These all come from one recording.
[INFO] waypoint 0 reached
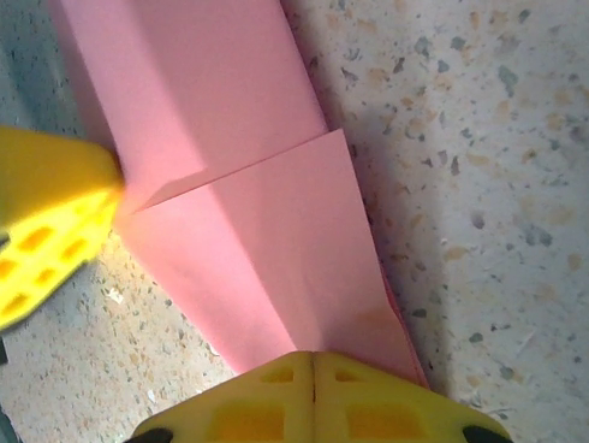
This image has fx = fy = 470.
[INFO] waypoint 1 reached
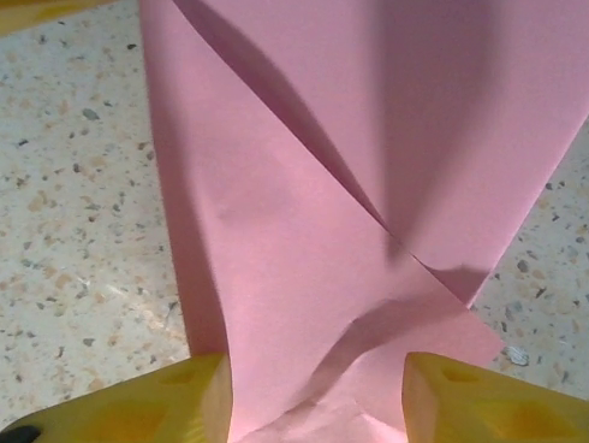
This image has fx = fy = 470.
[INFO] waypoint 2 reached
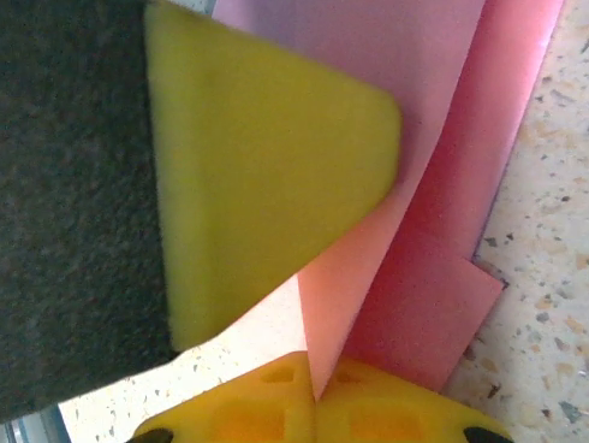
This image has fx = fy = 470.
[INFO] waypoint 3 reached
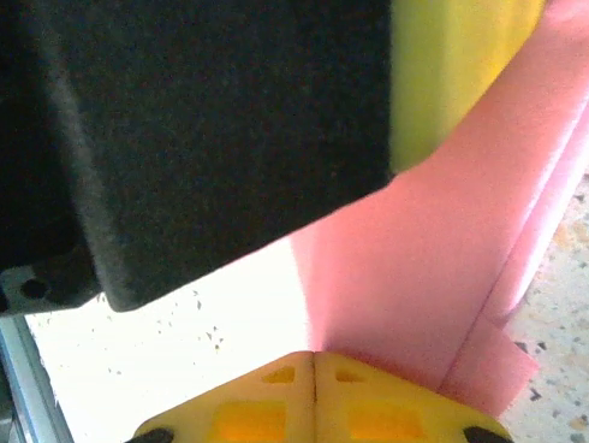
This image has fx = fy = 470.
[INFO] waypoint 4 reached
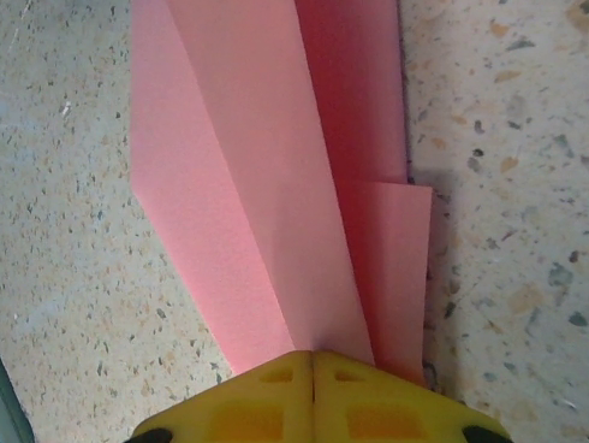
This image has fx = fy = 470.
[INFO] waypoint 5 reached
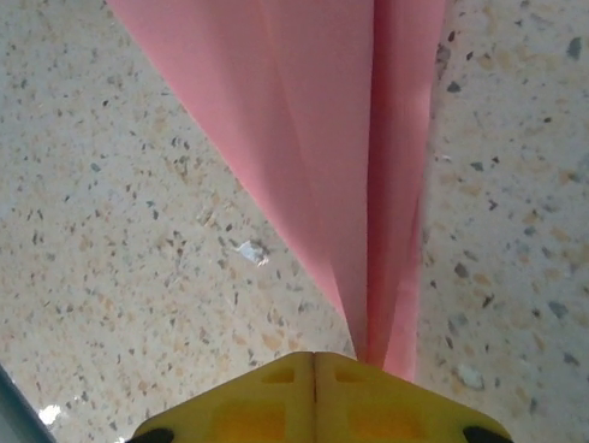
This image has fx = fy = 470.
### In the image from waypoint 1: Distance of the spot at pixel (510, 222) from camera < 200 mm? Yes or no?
yes

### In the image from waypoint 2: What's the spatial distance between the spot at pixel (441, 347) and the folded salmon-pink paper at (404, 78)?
47 mm

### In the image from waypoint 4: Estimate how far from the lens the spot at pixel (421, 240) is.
79 mm

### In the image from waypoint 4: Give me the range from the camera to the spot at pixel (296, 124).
95 mm

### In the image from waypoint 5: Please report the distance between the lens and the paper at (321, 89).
90 mm

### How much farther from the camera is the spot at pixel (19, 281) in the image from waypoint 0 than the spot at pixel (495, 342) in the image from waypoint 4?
62 mm

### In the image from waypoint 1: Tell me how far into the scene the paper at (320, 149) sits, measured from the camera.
110 mm

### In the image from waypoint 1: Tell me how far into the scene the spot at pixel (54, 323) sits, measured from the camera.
121 mm

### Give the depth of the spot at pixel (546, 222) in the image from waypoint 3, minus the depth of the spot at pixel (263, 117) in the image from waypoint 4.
-34 mm

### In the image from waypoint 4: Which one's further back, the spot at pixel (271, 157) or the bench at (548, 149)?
the spot at pixel (271, 157)

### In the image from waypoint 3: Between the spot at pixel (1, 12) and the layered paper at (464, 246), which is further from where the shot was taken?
the layered paper at (464, 246)

